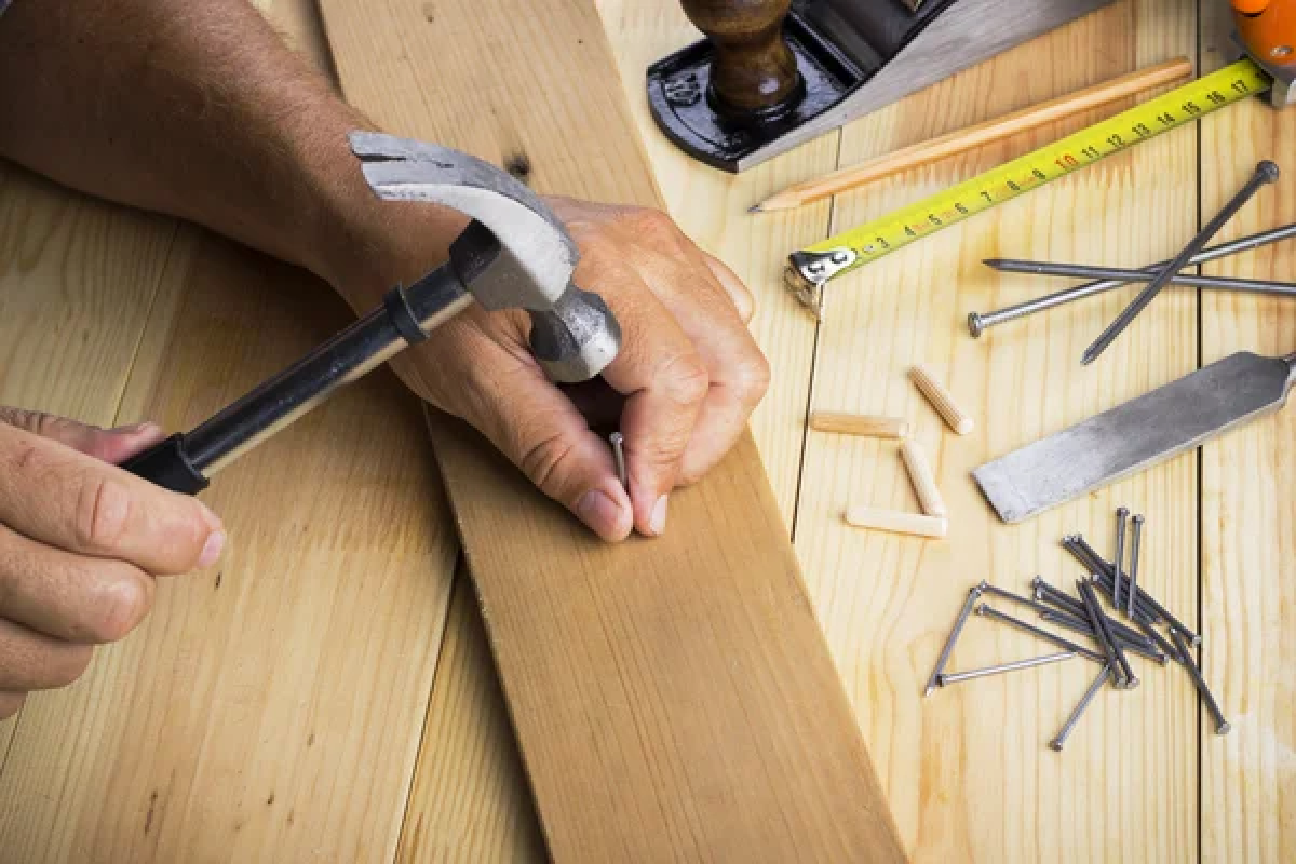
In this image, is the chisel near (1137, 435) narrower than 1 cm? Answer: Nope
What is the real-world size of the steel nail near (1182, 260) at its longest? (in centimetres) Just the number. Answer: 10.3
The steel nail near (1182, 260): how wide? (in centimetres) Just the number. Answer: 0.5
Please give distance of the hammer near (409, 314) from the steel nail near (1182, 260). (in centimetres) Just the number. Answer: 33.2
